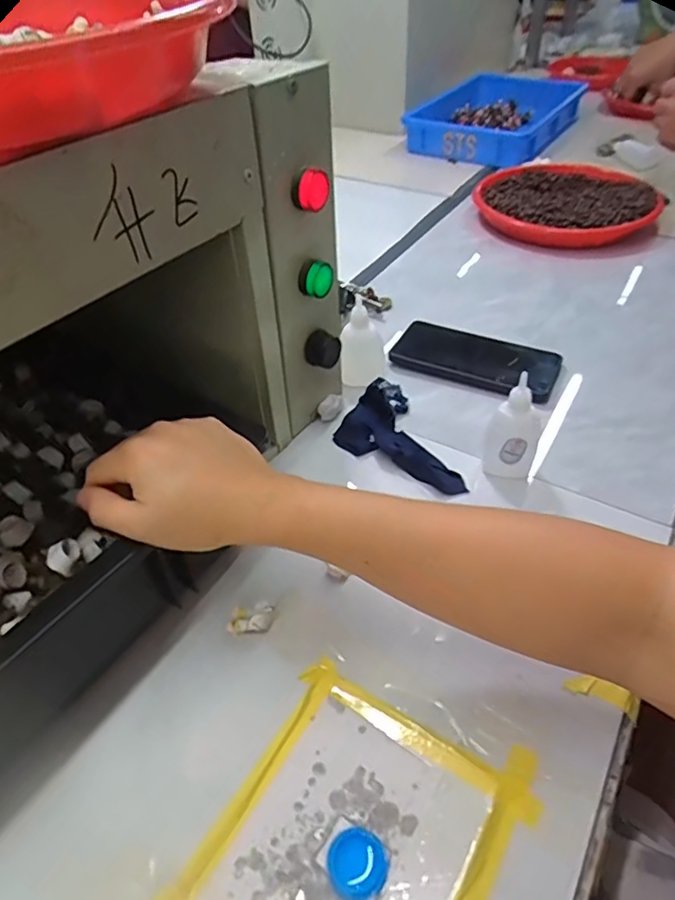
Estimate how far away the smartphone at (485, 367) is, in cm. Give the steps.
Opposite edges: (396, 342), (556, 383)
Actual span across the line of sight ≈ 16.9 cm
Span in pixels = √((556 − 396)² + (383 − 342)²) = 165 px
Focal length ≈ 570 px
Distance from the camera = focal length × actual span / span in pixels = 570 × 16.9 / 165 = 58.4 cm
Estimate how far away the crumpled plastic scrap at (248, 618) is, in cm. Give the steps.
Opposite edges: (227, 625), (275, 615)
Actual span across the line of sight ≈ 3.3 cm
Span in pixels = √((275 − 227)² + (625 − 615)²) = 49 px
Distance from the camera = focal length × actual span / span in pixels = 570 × 3.3 / 49 = 38.4 cm
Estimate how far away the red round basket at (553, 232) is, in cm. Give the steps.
Opposite edges: (473, 201), (664, 208)
Actual span across the line of sight ≈ 27.7 cm
Span in pixels = √((664 − 473)² + (208 − 201)²) = 191 px
Distance from the camera = focal length × actual span / span in pixels = 570 × 27.7 / 191 = 82.7 cm
